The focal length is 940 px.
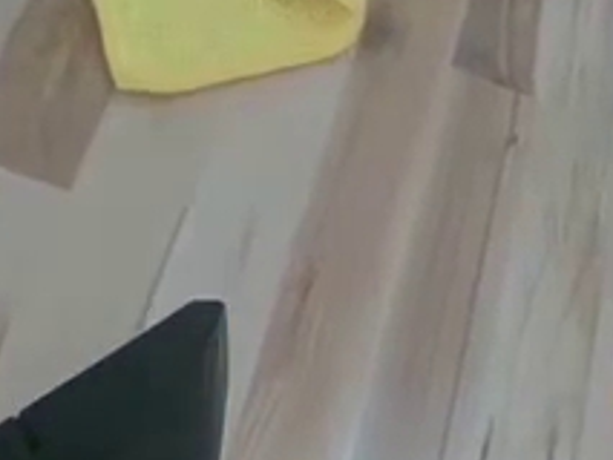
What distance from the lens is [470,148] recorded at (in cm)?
40.1

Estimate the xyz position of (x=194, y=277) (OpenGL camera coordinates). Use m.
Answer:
(-0.042, -0.017, -0.355)

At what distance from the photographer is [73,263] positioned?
34.6cm

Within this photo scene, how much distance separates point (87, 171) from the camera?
0.359 meters

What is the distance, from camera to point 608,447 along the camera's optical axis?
0.371 metres

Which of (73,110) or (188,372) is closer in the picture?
(188,372)

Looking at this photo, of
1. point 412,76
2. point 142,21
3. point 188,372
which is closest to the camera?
point 188,372

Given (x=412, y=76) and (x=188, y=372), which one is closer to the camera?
(x=188, y=372)

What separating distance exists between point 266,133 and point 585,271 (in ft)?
0.482

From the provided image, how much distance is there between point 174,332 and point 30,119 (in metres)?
0.284

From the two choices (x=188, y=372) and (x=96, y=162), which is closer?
(x=188, y=372)

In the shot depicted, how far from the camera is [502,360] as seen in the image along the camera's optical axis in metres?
0.373

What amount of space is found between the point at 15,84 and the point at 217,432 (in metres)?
0.291

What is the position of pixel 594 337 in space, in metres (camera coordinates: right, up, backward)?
(0.119, -0.044, -0.385)

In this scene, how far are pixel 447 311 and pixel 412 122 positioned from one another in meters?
0.083

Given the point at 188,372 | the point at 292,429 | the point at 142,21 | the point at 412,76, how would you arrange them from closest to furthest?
the point at 188,372 < the point at 292,429 < the point at 142,21 < the point at 412,76

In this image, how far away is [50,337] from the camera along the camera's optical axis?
13.22 inches

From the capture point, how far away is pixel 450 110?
0.405 m

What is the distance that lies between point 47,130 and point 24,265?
0.054 meters

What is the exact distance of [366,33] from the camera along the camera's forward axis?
1.338 ft

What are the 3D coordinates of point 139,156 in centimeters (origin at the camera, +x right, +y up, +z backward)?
(-6.5, 2.9, -36.5)

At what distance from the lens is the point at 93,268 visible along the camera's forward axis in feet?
1.139

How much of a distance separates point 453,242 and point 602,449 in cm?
10.0
